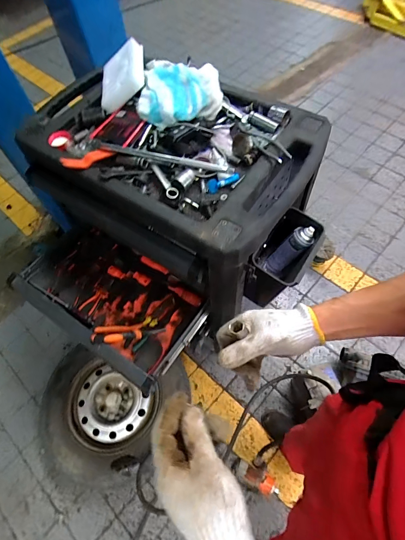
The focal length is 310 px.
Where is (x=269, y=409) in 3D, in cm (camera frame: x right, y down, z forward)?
(28.9, 59.7, 134.3)

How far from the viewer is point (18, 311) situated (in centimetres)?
162.6

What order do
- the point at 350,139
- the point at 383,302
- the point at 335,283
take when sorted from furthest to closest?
1. the point at 350,139
2. the point at 335,283
3. the point at 383,302

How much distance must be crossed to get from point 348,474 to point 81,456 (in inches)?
41.95

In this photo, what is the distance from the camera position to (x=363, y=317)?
16.76 inches

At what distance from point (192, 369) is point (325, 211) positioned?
114.4cm

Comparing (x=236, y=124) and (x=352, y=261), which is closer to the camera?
(x=236, y=124)

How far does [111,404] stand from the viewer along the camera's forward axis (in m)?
1.252

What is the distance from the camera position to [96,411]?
1243mm

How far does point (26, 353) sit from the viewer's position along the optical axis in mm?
1537

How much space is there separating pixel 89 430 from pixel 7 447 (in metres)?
0.439

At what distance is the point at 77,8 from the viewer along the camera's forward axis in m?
1.101

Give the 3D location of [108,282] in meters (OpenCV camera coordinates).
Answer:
(-0.290, 0.038, 0.971)

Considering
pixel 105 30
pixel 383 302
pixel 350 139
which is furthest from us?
pixel 350 139

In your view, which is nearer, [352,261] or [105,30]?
[105,30]

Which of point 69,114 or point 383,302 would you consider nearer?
point 383,302

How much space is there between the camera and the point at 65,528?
118.1cm

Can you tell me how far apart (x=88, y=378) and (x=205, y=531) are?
113.5 cm

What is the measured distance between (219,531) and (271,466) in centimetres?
110.4

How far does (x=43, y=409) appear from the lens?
4.180ft

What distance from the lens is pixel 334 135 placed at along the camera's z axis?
2121 mm

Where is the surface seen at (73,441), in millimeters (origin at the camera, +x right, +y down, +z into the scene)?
(-485, 645, 1183)

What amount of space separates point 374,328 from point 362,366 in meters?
0.886
